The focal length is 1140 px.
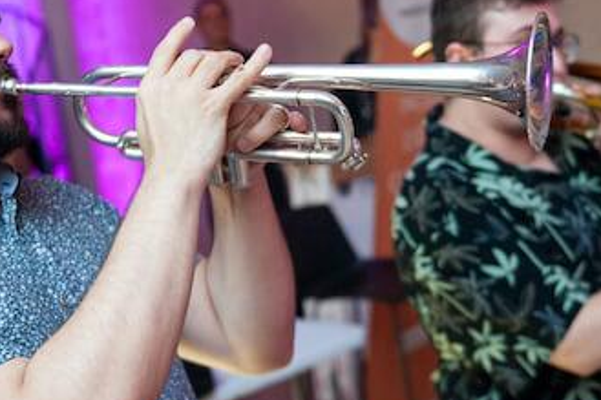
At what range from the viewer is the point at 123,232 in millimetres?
1291

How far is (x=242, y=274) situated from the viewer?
1.68 meters

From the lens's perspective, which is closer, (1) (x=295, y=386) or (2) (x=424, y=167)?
(2) (x=424, y=167)

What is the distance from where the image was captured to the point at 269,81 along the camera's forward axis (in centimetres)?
155

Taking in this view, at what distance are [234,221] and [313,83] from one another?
258 mm

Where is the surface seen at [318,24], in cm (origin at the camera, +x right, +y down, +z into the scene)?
(10, -91, 588)

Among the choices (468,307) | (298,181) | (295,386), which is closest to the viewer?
(468,307)

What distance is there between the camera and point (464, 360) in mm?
2150

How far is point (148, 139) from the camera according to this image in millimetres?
1371

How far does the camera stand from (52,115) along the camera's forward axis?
5543 millimetres

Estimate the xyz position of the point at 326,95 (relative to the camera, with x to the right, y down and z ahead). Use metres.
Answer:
(0.03, -0.14, 1.53)

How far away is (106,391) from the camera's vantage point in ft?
3.98

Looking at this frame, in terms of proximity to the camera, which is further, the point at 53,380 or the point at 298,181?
the point at 298,181

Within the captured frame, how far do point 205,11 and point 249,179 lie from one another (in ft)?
12.8

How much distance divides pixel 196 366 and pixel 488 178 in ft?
4.65

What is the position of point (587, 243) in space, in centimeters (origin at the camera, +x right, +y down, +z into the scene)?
(53, 8, 211)

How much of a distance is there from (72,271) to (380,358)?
2929mm

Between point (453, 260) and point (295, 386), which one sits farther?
point (295, 386)

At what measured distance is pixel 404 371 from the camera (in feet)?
14.2

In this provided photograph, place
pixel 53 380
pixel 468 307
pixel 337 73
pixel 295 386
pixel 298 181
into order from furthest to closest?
pixel 298 181 > pixel 295 386 > pixel 468 307 > pixel 337 73 > pixel 53 380

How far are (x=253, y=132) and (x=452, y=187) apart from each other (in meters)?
0.65

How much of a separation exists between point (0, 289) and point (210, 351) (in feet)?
1.35

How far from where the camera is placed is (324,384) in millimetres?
5337
